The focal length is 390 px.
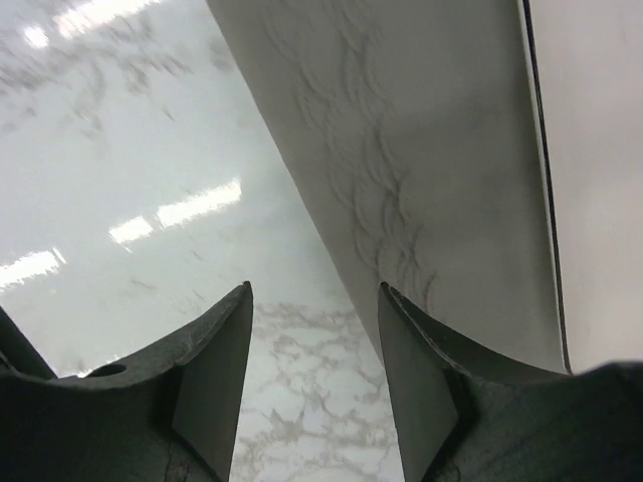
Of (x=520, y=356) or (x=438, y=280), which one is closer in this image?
(x=438, y=280)

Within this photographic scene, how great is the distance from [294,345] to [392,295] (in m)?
0.125

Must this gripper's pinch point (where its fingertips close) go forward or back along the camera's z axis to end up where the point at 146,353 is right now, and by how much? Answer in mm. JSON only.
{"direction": "back", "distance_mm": 63}

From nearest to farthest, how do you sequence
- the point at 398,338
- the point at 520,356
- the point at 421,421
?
the point at 421,421, the point at 398,338, the point at 520,356

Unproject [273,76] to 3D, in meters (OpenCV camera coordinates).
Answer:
(-0.020, -0.072, 0.171)

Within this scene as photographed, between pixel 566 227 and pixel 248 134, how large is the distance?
15.7 cm

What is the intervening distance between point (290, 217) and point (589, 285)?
0.547ft

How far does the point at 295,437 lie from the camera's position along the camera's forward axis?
27.1cm

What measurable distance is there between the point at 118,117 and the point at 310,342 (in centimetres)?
16.0

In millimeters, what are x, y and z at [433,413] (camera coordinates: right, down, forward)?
(23, 35, 80)

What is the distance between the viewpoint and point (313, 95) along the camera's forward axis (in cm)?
17.5

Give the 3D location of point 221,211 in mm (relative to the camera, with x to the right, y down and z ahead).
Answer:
(-51, -16, 203)

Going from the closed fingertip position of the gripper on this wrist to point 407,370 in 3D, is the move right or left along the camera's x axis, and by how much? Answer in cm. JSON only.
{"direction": "right", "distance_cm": 2.5}

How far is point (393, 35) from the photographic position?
16.8cm

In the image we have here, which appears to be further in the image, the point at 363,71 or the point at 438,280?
the point at 438,280

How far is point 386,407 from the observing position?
265 millimetres

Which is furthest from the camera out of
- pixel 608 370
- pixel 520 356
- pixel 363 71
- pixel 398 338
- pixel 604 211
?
pixel 520 356

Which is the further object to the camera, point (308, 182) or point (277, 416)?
point (277, 416)

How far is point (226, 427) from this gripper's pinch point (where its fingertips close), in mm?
56

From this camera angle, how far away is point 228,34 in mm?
170

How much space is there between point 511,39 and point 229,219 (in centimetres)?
15.6

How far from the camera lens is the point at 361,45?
16.9cm

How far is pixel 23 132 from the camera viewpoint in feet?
0.596

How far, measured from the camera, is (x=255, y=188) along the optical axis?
200 millimetres

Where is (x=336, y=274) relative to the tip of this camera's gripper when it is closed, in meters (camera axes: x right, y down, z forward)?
(0.011, -0.002, 0.074)

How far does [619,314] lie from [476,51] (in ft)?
0.558

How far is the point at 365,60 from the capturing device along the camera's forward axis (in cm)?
17.1
